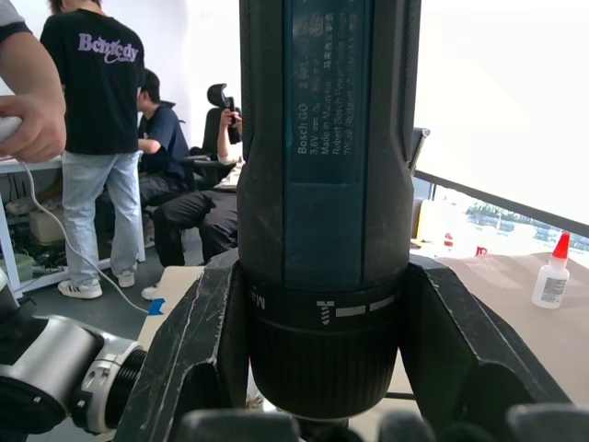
Q: Is the point at (271, 286) or is the point at (168, 283) the farther one from the camera?
(1) the point at (271, 286) (2) the point at (168, 283)
A: (2)
Q: Is the point at (25, 322) or is the point at (347, 200) the farther one from the camera?
(1) the point at (347, 200) (2) the point at (25, 322)
A: (2)
Q: Say how far the point at (234, 320) is from the point at (168, 283).
(1) 12 inches (2) 22 inches (3) 41 inches (4) 78 inches
A: (2)
Q: Please tell me the depth of the point at (391, 338) as seen from the camera. Roughly is fine.
A: 3 inches
Q: Distance of the point at (234, 320) from the lens?
(1) 3 inches (2) 1 inch
A: (1)
